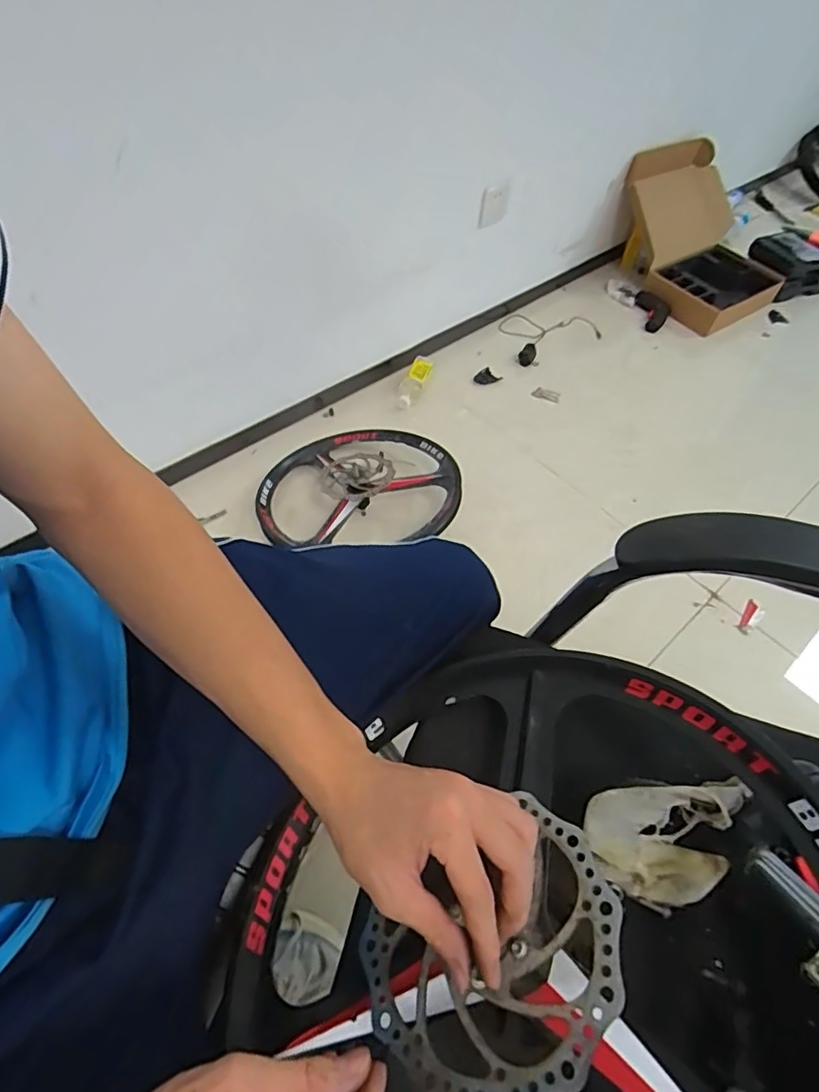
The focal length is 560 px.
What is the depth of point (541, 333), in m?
1.65
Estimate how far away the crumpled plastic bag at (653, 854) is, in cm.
40.7
